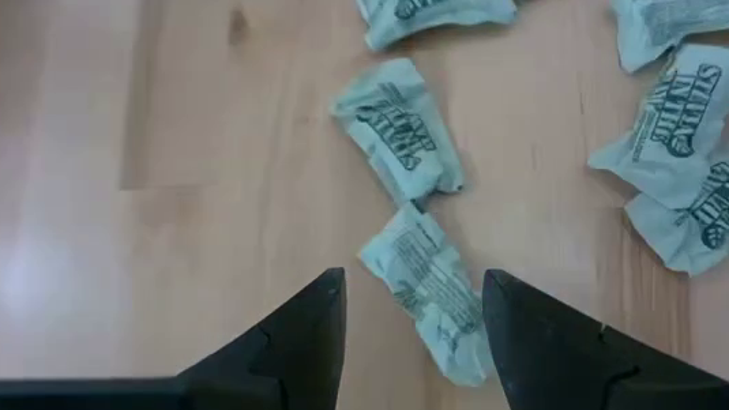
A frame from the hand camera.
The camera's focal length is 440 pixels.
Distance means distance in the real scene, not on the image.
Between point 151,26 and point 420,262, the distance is 15 cm.
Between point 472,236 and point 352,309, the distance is 5 cm.
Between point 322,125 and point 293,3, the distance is 6 cm.
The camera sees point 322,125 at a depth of 17 cm.
